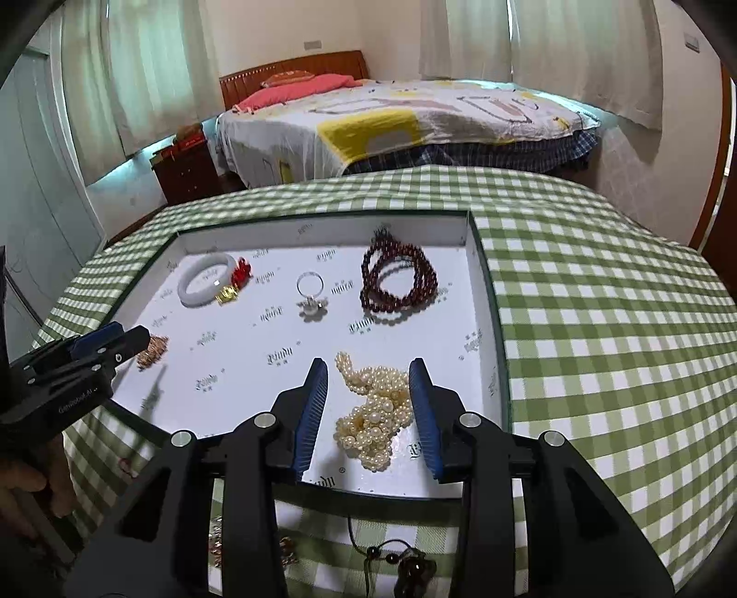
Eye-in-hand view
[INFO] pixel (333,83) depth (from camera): 5.5ft
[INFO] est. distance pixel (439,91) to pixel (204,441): 4.2ft
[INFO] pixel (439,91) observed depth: 3.0ft
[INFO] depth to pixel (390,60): 6.1ft
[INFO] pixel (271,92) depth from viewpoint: 5.2ft
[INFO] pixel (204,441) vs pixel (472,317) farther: pixel (472,317)
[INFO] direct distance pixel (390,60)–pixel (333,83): 2.3ft
